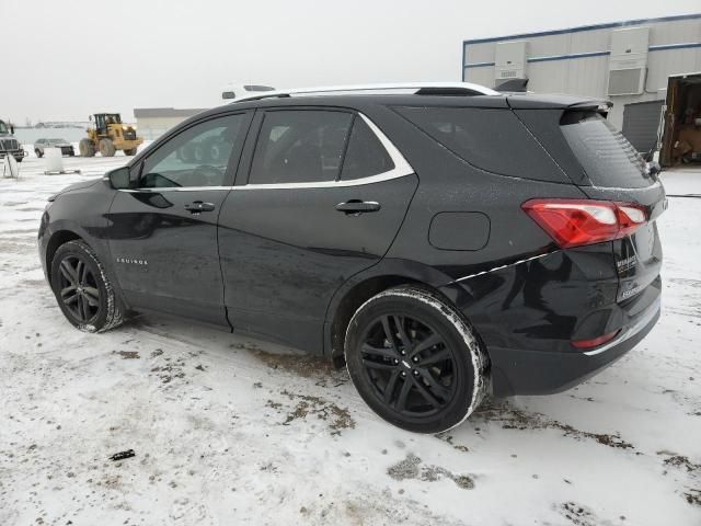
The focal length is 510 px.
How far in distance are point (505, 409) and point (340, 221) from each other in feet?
4.55

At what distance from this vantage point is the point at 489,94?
243 centimetres

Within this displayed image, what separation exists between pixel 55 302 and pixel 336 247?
338 cm

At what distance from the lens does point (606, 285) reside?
209 cm

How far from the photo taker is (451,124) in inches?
95.5

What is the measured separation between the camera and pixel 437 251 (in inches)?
90.9

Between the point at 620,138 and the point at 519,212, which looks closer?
the point at 519,212

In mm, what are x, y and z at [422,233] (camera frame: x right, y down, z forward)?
(333, -135, 2350)

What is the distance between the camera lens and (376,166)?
8.36 feet

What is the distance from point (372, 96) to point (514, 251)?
113cm

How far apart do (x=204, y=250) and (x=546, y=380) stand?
80.9 inches

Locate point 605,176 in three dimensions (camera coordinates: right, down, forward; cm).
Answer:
(112, -38, 223)

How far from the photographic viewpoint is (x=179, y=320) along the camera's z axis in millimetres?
3469

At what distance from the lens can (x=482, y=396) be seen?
7.87 ft

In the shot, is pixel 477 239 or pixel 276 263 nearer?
pixel 477 239

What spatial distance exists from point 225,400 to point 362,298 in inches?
39.9

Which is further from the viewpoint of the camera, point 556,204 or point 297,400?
point 297,400

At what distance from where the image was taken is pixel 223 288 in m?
3.09

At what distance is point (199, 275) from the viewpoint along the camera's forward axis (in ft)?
10.4

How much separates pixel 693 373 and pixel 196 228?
3.21 metres

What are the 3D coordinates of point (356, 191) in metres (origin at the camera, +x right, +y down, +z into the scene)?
(0.03, -0.36, 2.57)
